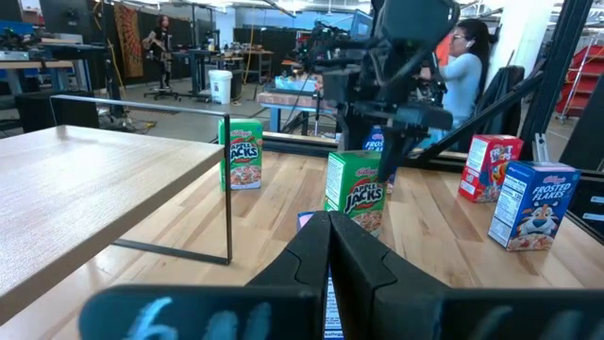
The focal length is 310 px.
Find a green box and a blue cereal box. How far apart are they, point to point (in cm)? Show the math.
Green box: at (355, 193), depth ≈ 39.4 cm
Blue cereal box: at (540, 183), depth ≈ 39.3 cm
Difference across the image ≈ 24.1 cm
Depth difference = 39.4 - 39.3 = 0.1 cm
Distance = sqrt(difference across the image^2 + depth difference^2) = sqrt(24.1^2 + 0.1^2) = 24.1 cm
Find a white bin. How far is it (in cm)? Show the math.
Location: (221, 76)
Edges: (220, 70), (220, 102)
Size in pixels = 102 - 70 = 32 px
Real size ≈ 49.7 cm
Depth = focal length * real size / size in pixels = 310 * 49.7 / 32 = 481.5 cm
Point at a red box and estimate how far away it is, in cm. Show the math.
Location: (495, 147)
Edges: (479, 201), (499, 135)
Size in pixels = sqrt((499 - 479)^2 + (201 - 135)^2) = 69 px
Real size ≈ 12.6 cm
Depth = focal length * real size / size in pixels = 310 * 12.6 / 69 = 56.6 cm
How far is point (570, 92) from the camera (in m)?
4.467
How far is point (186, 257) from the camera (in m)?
0.372
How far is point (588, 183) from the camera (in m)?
0.677
